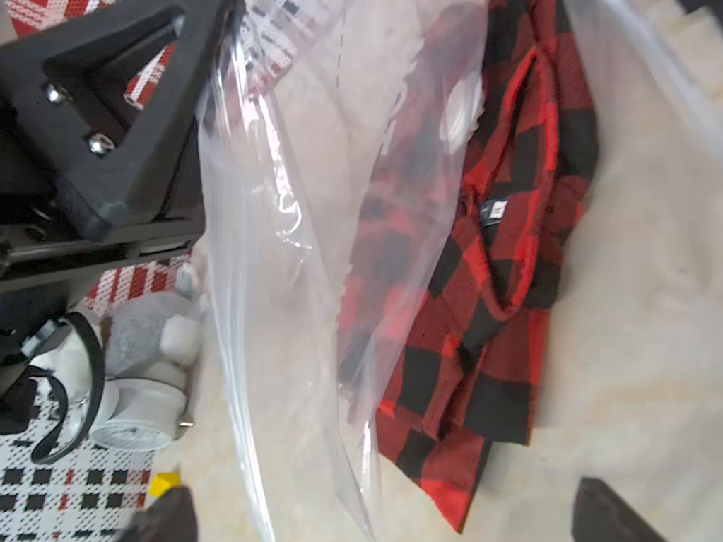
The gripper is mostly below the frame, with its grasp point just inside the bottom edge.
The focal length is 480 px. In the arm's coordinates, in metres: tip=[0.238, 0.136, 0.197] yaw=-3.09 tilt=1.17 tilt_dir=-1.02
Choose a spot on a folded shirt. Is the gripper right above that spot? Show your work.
Folded shirt: pixel (496, 245)
Where the gripper would land: (702, 522)
Error right in the picture ≈ -0.064 m
Error up in the picture ≈ 0.139 m
Picture right, in the arm's axes = (cos(yaw), sin(yaw)) = (cos(-3.09), sin(-3.09)) = (-0.999, -0.052)
Picture up, in the arm's axes = (-sin(yaw), cos(yaw)) = (0.052, -0.999)
Move = error right × picture right + error up × picture up = -0.064 × (-0.999, -0.052) + 0.139 × (0.052, -0.999) = (0.071, -0.136) m
New position = tip + move = (0.238, 0.136) + (0.071, -0.136) = (0.309, 0.000) m
Length of the move = √(0.071² + (-0.136)²) = 0.153 m
Lined up (within 0.02 m)? 0.153 ≥ 0.02, so no
